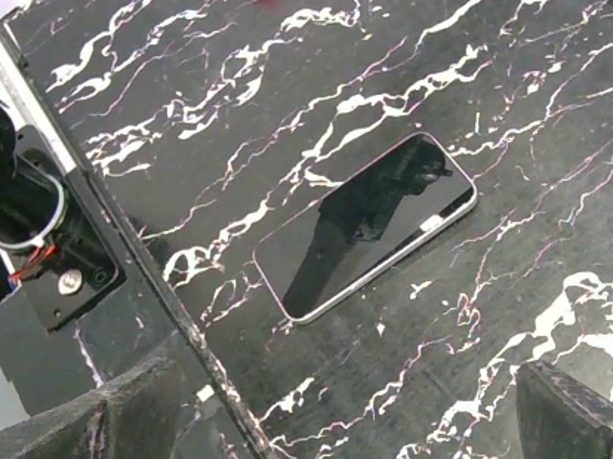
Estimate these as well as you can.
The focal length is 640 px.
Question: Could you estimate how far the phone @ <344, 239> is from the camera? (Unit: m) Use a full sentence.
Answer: Relative to the camera, the phone @ <344, 239> sits at a depth of 0.42 m.

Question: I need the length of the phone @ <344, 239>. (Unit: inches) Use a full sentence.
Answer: The estimated length of the phone @ <344, 239> is 6 in.

